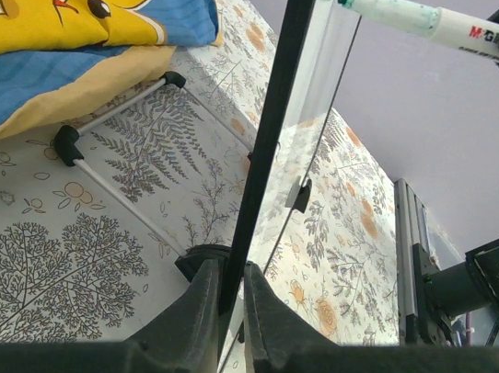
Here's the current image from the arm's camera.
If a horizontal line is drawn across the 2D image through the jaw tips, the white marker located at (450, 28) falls above it.
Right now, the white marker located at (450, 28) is 108 millimeters from the gripper tips.
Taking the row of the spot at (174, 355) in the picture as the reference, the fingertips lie above it.
